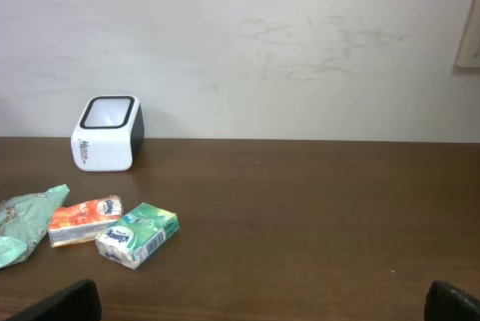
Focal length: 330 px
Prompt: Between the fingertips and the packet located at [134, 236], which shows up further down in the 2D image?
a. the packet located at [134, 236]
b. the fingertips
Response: b

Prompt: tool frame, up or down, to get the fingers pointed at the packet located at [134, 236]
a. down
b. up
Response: a

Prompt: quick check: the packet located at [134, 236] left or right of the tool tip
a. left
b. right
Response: a

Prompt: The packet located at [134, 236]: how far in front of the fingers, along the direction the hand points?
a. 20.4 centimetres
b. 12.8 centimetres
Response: a

